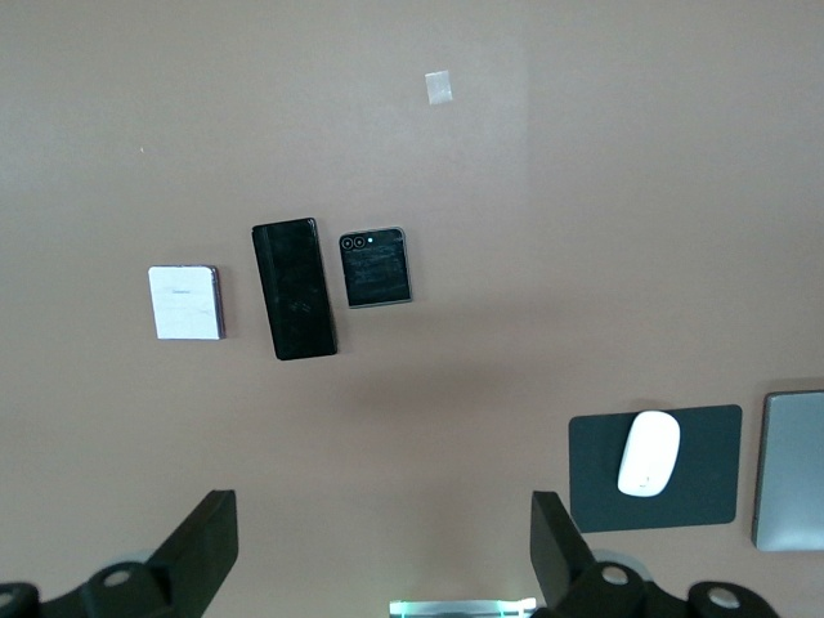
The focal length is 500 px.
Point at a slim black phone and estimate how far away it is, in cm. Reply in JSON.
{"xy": [287, 250], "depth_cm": 55.3}
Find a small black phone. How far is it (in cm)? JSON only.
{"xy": [374, 254], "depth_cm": 55.8}
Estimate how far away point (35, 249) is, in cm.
56.8
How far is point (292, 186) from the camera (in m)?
0.546
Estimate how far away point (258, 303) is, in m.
0.579
